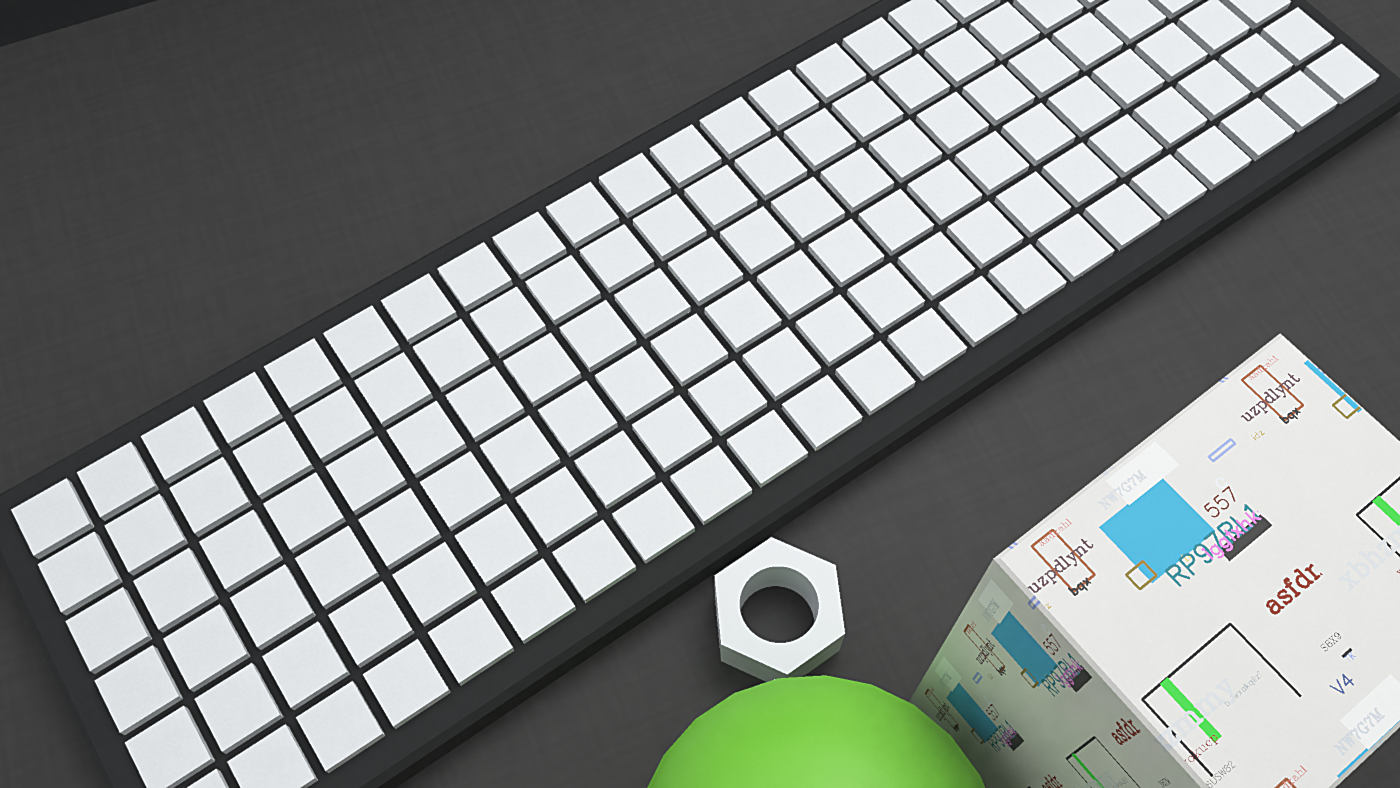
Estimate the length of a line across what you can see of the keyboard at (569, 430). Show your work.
Physical span ≈ 43.1 cm
Endpoints: (71, 711), (1318, 11)
Span in pixels = √((1318 - 71)² + (711 - 11)²) = 1430 px
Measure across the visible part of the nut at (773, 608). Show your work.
Physical span ≈ 3.2 cm
Endpoints: (717, 616), (839, 600)
Span in pixels = √((839 - 717)² + (616 - 600)²) = 123 px
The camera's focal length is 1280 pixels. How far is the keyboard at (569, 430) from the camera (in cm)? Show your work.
Depth = focal length × physical span / span in pixels = 1280 × 43.1 / 1430 = 38.6 cm
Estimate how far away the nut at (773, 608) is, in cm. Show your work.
Depth = focal length × physical span / span in pixels = 1280 × 3.2 / 123 = 33.3 cm
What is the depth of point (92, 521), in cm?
35.0
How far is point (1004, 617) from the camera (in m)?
0.244
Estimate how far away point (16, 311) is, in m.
0.396
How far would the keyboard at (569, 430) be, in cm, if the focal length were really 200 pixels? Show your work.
Depth = focal length × physical span / span in pixels = 200 × 43.1 / 1430 = 6.0 cm
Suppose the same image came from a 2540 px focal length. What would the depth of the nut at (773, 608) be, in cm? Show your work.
Depth = focal length × physical span / span in pixels = 2540 × 3.2 / 123 = 66.1 cm
